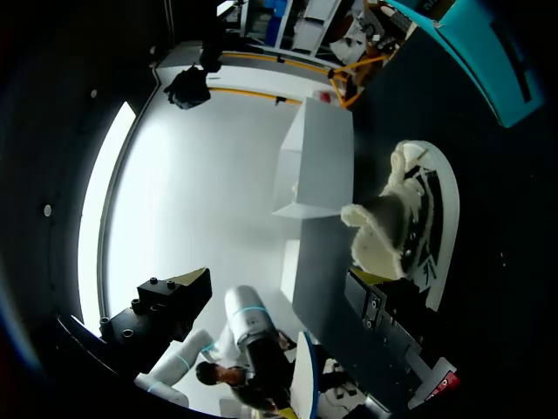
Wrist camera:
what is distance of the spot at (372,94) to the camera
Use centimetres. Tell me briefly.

Estimated at 34.4 centimeters.

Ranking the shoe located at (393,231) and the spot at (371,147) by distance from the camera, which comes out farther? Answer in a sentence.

I think the spot at (371,147).

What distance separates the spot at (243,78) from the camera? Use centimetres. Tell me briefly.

Somewhere near 174.8 centimeters.

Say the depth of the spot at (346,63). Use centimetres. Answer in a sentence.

Its depth is about 166.9 centimeters.

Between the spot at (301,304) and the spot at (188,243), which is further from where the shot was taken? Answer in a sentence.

That would be the spot at (188,243).

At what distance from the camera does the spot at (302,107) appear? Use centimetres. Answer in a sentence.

That's 46.4 centimeters.

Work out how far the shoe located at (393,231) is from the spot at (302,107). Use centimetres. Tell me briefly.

roughly 44.3 centimeters

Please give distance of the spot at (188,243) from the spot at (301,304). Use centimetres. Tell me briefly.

Best guess: 123.2 centimeters.

